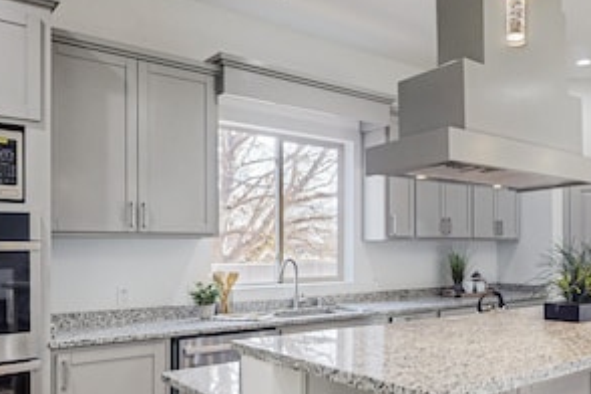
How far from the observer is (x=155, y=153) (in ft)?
12.1

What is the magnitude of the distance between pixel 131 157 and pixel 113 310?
96 centimetres

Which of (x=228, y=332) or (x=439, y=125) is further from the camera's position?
(x=228, y=332)

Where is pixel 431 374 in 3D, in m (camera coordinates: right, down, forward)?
(0.29, 0.38, 1.15)

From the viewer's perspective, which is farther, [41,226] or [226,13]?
[226,13]

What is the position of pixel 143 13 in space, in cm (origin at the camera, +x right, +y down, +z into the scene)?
(-93, -117, 402)

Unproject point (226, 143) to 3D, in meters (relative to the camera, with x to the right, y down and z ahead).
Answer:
(-0.48, -0.38, 4.48)

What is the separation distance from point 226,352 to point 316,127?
2.11 m

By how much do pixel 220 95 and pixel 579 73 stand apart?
352 cm

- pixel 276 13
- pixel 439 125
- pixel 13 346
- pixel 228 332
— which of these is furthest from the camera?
pixel 276 13

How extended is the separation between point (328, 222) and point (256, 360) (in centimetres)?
341

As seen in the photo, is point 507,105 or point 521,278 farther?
point 521,278

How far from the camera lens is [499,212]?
5.48 m

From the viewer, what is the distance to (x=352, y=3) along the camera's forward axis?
402 centimetres

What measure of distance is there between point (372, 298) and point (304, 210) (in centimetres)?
98

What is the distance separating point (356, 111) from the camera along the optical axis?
4.53 m

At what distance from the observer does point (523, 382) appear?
112 cm

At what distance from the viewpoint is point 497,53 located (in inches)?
89.9

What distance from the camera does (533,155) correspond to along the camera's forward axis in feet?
7.47

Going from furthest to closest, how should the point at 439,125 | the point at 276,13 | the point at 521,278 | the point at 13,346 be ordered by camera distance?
the point at 521,278 > the point at 276,13 > the point at 13,346 > the point at 439,125

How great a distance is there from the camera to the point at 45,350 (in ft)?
9.83

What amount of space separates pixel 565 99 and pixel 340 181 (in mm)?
2633

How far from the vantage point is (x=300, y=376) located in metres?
1.49
